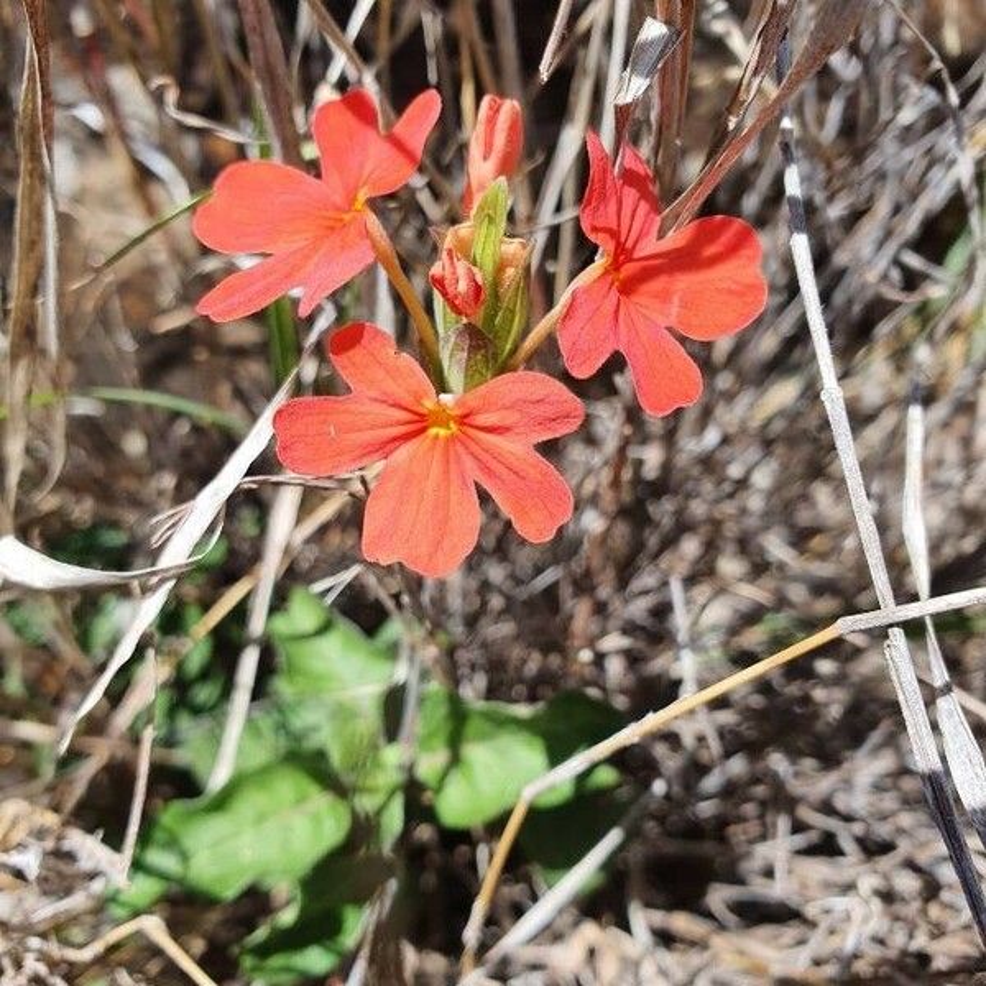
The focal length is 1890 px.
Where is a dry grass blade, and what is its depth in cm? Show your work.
Location: (191, 536)
Opposite edges: (59, 746), (326, 319)
Span in pixels = √((326 - 59)² + (746 - 319)²) = 504 px
True span ≈ 7.1 cm
Distance from the camera = focal length × true span / span in pixels = 1890 × 7.1 / 504 = 26.6 cm
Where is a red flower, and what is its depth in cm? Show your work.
Location: (433, 451)
Opposite edges: (281, 408), (571, 493)
Span in pixels = √((571 - 281)² + (493 - 408)²) = 302 px
True span ≈ 3.9 cm
Distance from the camera = focal length × true span / span in pixels = 1890 × 3.9 / 302 = 24.4 cm
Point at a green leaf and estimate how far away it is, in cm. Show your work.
Location: (248, 832)
Opposite edges: (140, 865), (344, 802)
Span in pixels = √((344 - 140)² + (865 - 802)²) = 214 px
True span ≈ 3.3 cm
Distance from the camera = focal length × true span / span in pixels = 1890 × 3.3 / 214 = 29.1 cm
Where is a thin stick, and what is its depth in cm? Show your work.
Location: (603, 755)
Opposite edges: (462, 932), (833, 623)
Span in pixels = √((833 - 462)² + (932 - 623)²) = 483 px
True span ≈ 6.7 cm
Distance from the camera = focal length × true span / span in pixels = 1890 × 6.7 / 483 = 26.2 cm
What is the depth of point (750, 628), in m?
0.351
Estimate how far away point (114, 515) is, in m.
0.371
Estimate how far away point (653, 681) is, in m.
0.350
